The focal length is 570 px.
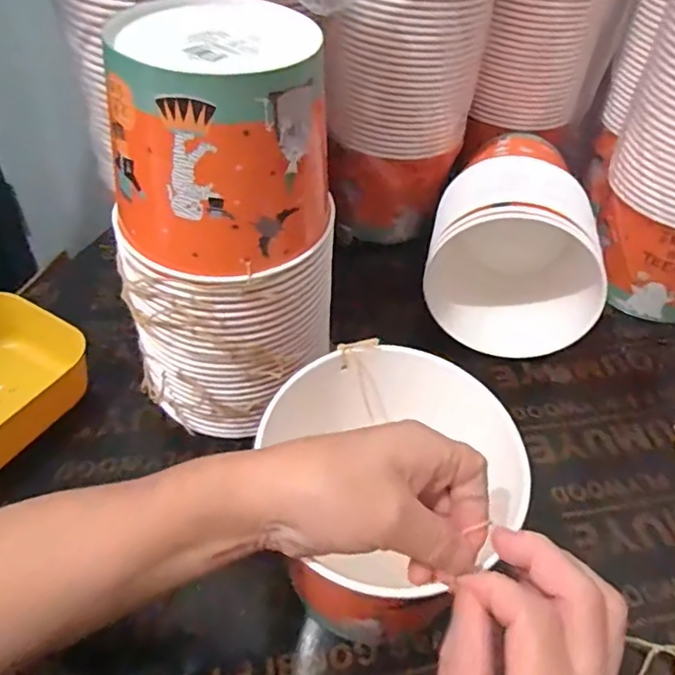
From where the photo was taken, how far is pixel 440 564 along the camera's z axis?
0.285m

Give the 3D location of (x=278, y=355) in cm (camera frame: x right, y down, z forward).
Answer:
(-4.6, 1.2, 45.0)

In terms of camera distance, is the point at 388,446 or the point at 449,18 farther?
the point at 449,18

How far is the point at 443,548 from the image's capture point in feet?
0.926

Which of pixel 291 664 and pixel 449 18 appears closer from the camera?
pixel 291 664

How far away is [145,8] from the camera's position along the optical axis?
0.349 meters

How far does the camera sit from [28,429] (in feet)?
1.582

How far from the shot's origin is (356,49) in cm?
52.9

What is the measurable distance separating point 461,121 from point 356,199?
155 mm

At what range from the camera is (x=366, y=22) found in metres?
0.509

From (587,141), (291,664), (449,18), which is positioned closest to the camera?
(291,664)

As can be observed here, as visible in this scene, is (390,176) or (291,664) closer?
(291,664)

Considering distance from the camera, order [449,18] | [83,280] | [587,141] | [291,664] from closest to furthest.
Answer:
[291,664] < [449,18] < [83,280] < [587,141]

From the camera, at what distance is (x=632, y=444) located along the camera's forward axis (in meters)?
0.531

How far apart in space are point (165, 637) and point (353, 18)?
1.742ft

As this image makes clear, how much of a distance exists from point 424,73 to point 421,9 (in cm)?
6.4

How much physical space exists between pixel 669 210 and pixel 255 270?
1.352 feet

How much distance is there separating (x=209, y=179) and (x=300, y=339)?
0.169 meters

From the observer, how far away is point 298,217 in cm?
38.0

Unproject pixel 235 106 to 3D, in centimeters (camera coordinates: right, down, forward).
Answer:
(-5.7, -12.9, 30.2)

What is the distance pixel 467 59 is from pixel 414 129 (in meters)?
0.088

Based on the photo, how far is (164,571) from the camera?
308 mm

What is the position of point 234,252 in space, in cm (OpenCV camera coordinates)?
(-6.6, -5.6, 36.4)
